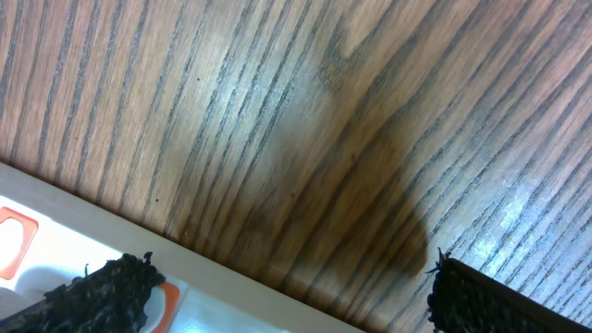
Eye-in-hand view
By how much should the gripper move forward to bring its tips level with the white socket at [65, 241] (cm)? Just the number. 1.0
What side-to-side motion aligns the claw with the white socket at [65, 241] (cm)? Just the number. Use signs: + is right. -7.9
